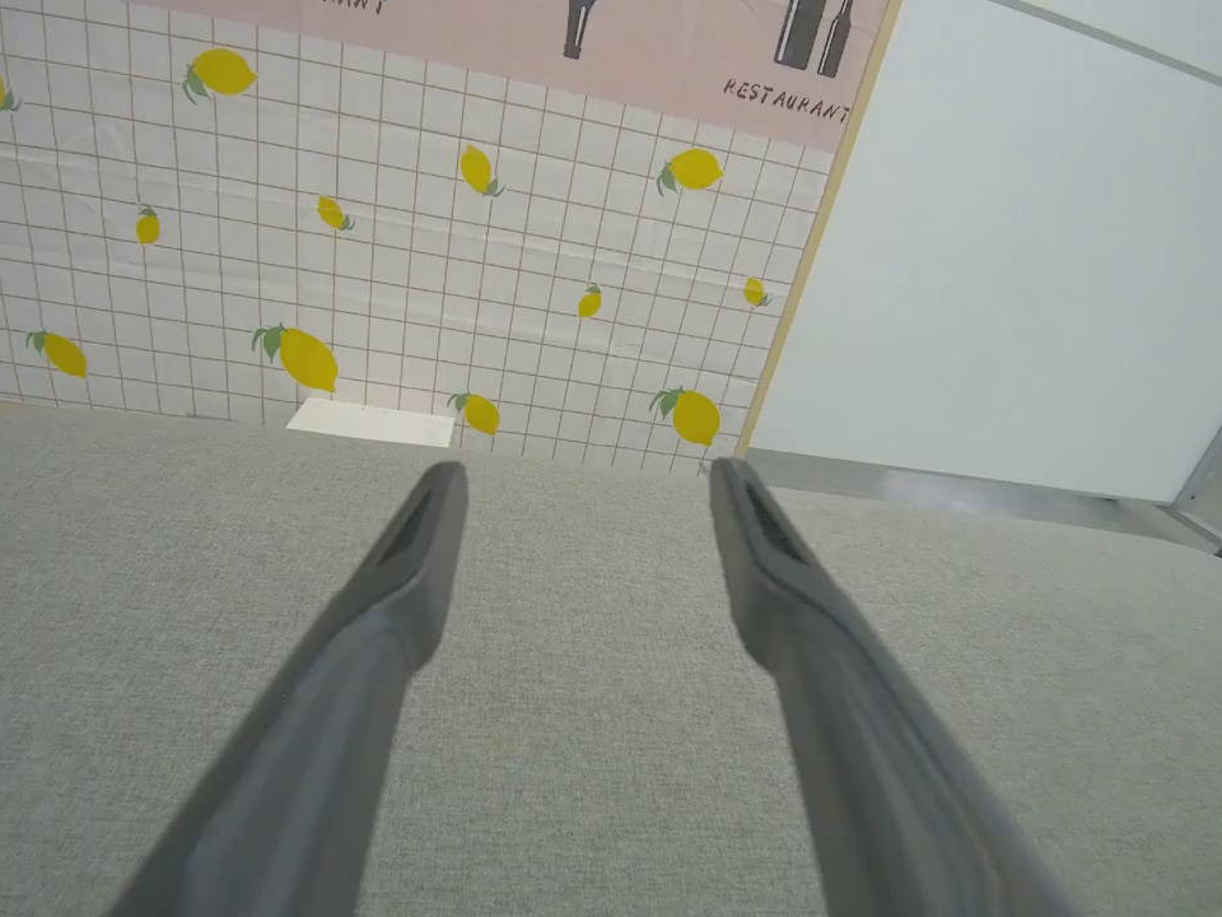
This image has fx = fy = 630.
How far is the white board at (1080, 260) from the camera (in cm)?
106.7
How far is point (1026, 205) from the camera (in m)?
1.006
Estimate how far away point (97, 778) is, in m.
0.200
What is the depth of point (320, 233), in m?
0.828
